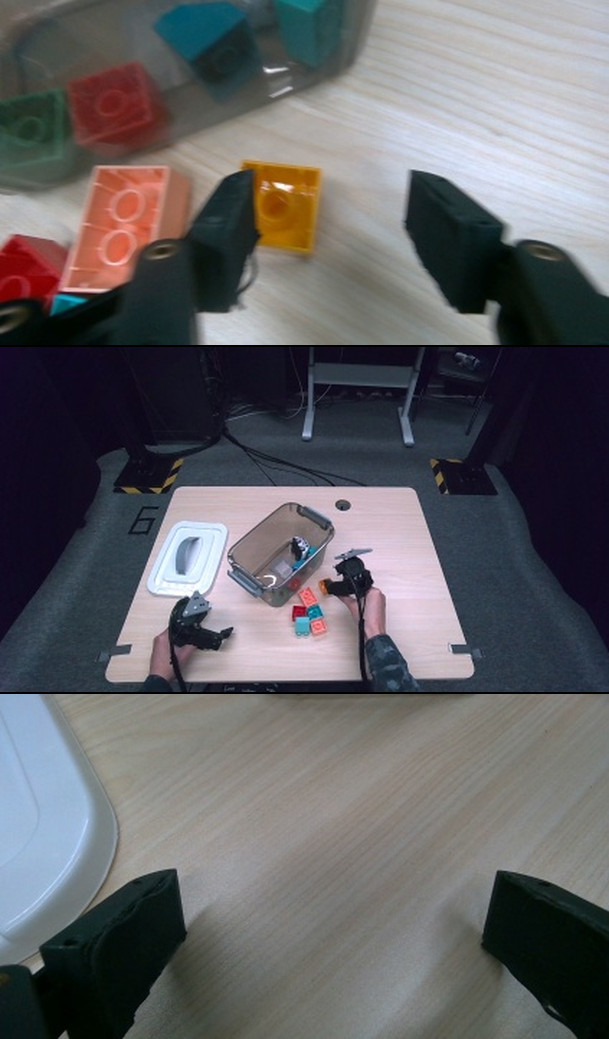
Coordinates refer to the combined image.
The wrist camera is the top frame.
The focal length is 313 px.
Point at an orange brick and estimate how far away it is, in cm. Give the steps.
Location: (287, 209)
Opposite edges: (274, 247), (282, 165)
Apparent span = √((282 - 274)² + (247 - 165)²) = 82 px
True span ≈ 3.4 cm
Depth = focal length × true span / apparent span = 313 × 3.4 / 82 = 13.0 cm
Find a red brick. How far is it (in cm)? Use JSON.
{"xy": [25, 265], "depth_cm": 12.0}
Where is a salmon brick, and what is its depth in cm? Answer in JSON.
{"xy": [122, 222], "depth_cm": 12.0}
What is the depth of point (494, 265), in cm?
6.8
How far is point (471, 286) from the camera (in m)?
0.070
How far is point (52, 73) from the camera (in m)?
0.176
